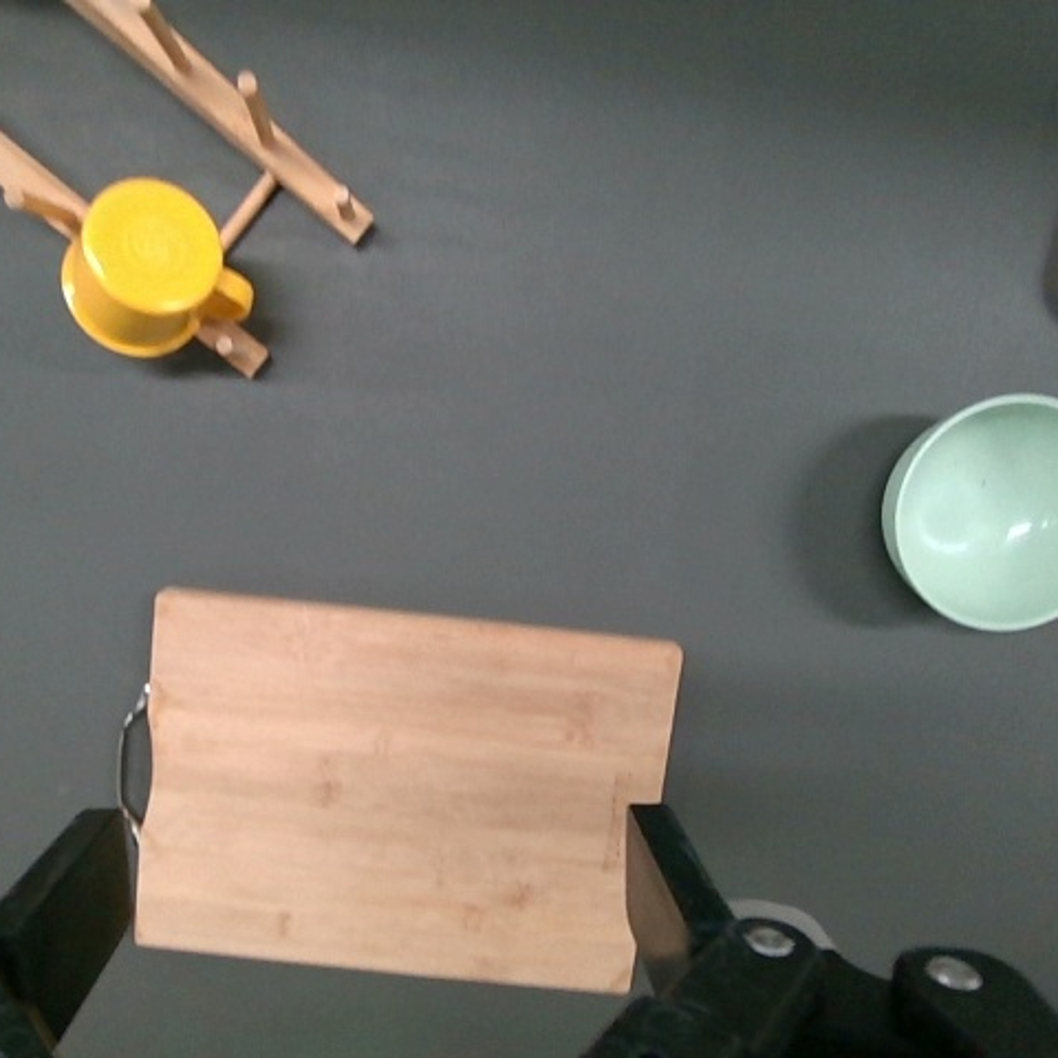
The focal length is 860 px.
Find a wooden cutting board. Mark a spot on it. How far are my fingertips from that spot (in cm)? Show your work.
Where the fingertips would meet: at (380, 861), depth ≈ 16.4 cm
Wooden cutting board: at (395, 792), depth ≈ 54.4 cm
Ahead = object depth - fingertip depth = 54.4 - 16.4 = 38.0 cm
Right of the fingertips ≈ -1.4 cm
Down from the fingertips ≈ 9.9 cm
Total distance = √(ahead² + right² + down²) = √(38.0² + (-1.4)² + 9.9²) = 39.3 cm
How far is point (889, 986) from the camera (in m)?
0.102
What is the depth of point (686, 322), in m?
0.520
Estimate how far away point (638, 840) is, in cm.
14.0
